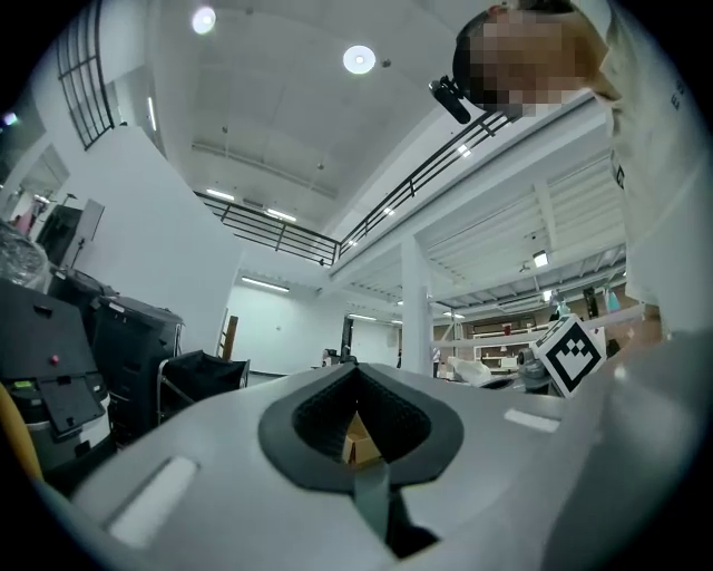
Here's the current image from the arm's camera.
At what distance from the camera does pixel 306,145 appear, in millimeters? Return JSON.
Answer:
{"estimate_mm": 3944}
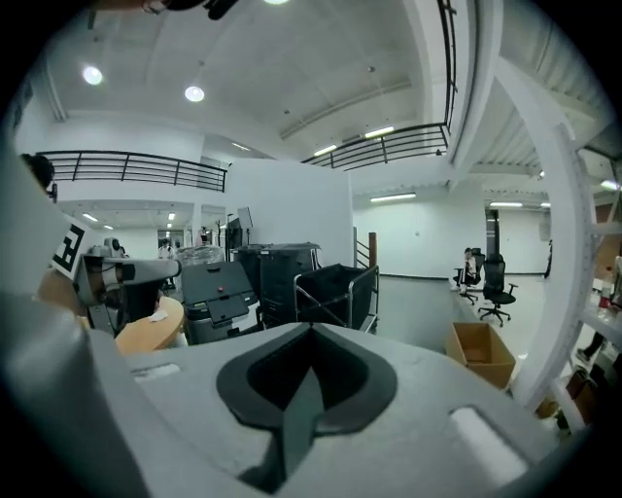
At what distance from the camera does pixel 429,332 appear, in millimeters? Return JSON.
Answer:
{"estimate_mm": 1318}
